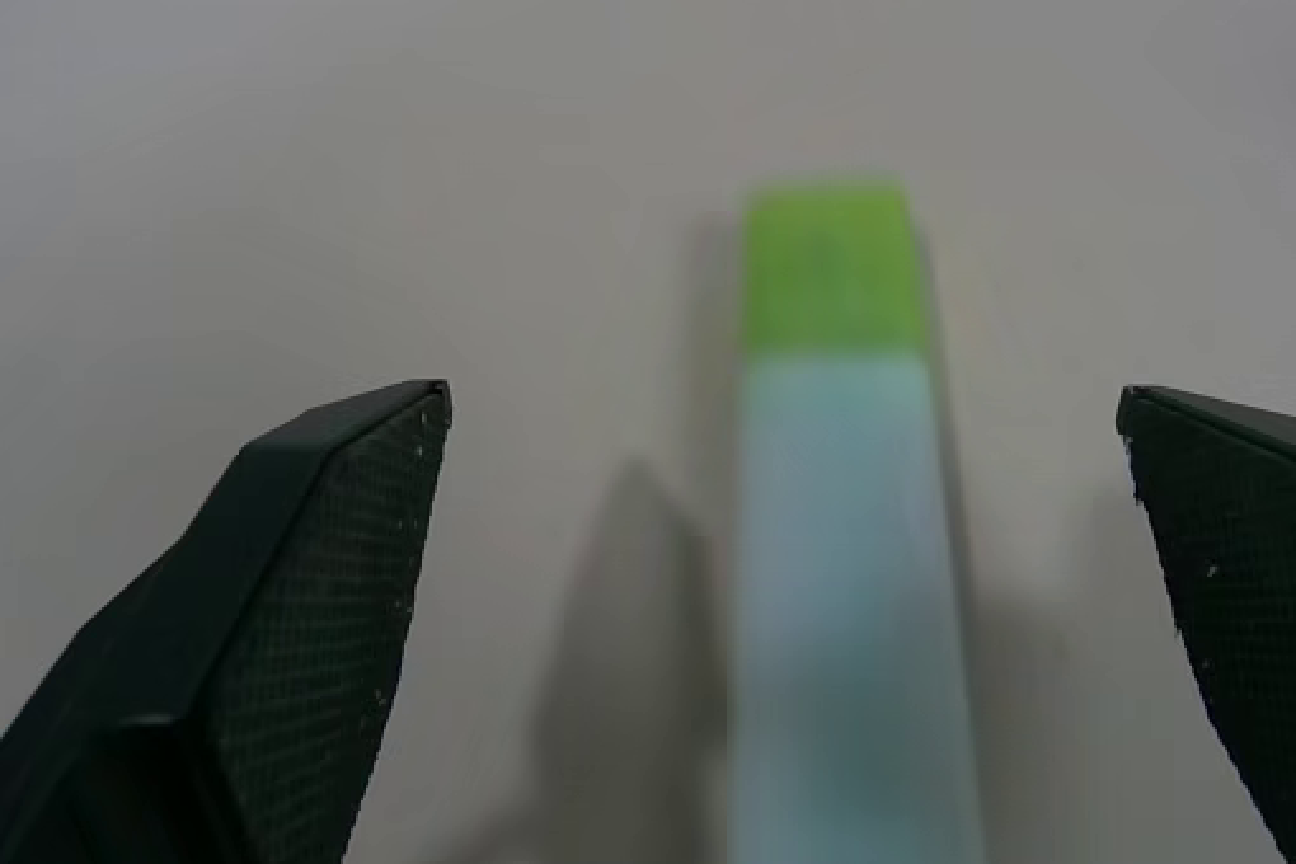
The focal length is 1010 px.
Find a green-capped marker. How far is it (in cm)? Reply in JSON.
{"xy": [839, 588], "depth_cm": 12.2}
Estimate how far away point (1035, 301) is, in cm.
14.8
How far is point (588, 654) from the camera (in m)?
0.12
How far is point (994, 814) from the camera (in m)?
0.10
